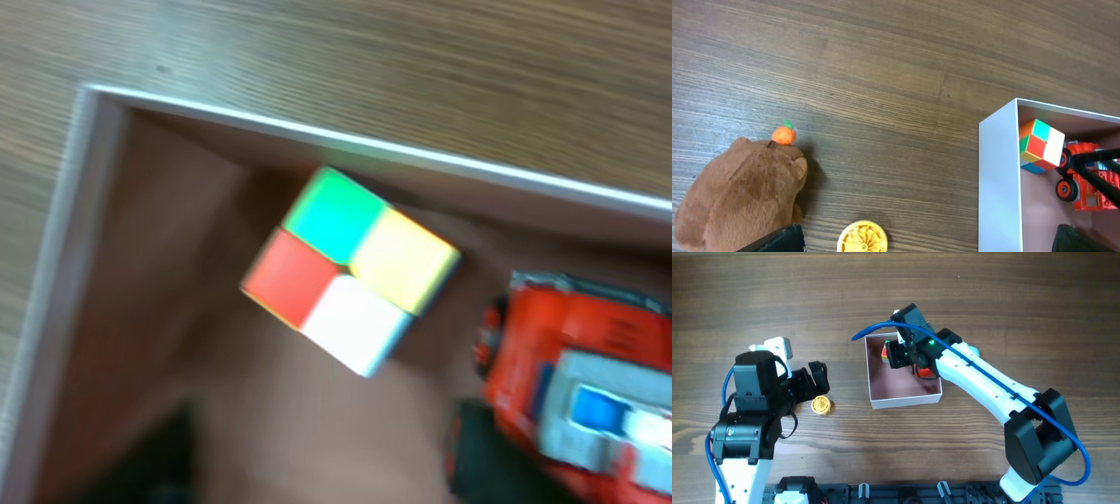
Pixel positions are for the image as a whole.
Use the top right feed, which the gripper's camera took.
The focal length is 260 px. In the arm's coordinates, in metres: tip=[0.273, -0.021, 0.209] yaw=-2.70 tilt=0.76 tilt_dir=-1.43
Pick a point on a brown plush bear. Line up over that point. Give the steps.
Brown plush bear: at (741, 196)
Where the gripper would land: (877, 222)
Error right in the image ≈ -0.113 m
Error up in the image ≈ 0.020 m
Image right, in the arm's axes = (cos(yaw), sin(yaw)) = (cos(-2.70), sin(-2.70)) = (-0.904, -0.427)
Image up, in the arm's axes = (-sin(yaw), cos(yaw)) = (0.427, -0.904)
Move = error right · image right + error up · image up = -0.113 · (-0.904, -0.427) + 0.020 · (0.427, -0.904) = (0.111, 0.030) m
Target = tip + move = (0.273, -0.021) + (0.111, 0.030) = (0.384, 0.009) m
Distance to move = √(0.111² + 0.030²) = 0.115 m
Lined up already (within 0.02 m)? 0.115 ≥ 0.02, so no
